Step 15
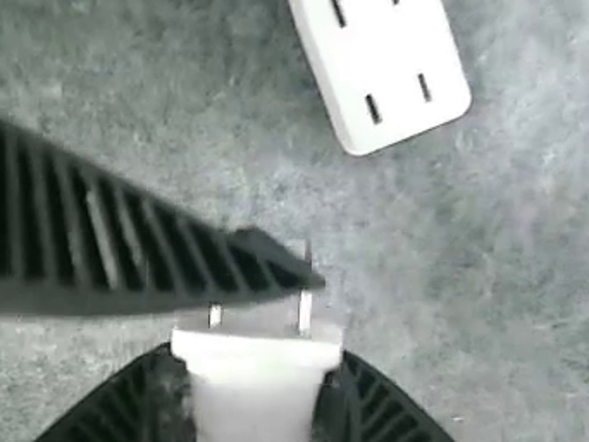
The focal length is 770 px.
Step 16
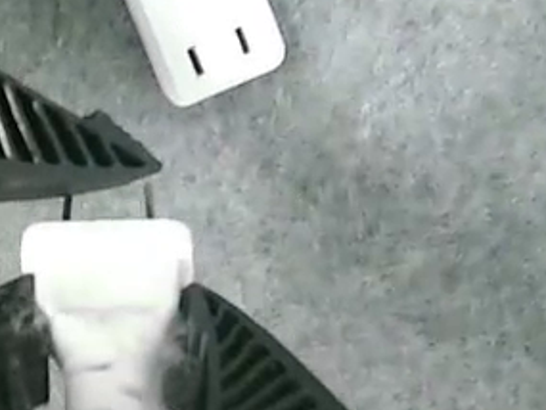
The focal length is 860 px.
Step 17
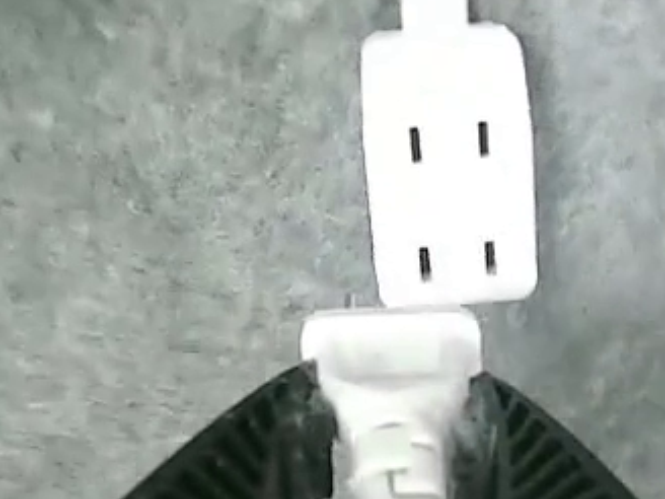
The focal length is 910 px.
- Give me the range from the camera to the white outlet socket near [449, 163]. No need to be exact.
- approximately 160 mm
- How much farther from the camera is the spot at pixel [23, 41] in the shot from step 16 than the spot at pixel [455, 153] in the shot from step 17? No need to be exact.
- 49 mm
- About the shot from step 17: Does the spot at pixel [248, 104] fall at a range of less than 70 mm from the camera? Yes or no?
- no
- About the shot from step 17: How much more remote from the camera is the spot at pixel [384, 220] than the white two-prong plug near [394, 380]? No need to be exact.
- approximately 39 mm
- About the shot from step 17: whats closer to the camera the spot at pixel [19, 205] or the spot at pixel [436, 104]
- the spot at pixel [436, 104]
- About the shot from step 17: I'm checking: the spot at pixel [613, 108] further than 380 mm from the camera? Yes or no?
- no
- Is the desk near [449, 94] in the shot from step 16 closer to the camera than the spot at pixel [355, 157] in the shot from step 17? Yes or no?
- no
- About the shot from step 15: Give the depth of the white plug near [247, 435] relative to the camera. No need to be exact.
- approximately 121 mm
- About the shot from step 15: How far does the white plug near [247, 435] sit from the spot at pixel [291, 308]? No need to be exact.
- approximately 22 mm
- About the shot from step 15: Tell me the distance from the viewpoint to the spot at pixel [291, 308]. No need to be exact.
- approximately 127 mm
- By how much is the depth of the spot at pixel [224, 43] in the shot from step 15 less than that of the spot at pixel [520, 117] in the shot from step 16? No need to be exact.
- 55 mm
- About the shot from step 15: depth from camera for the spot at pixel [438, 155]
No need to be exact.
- approximately 195 mm
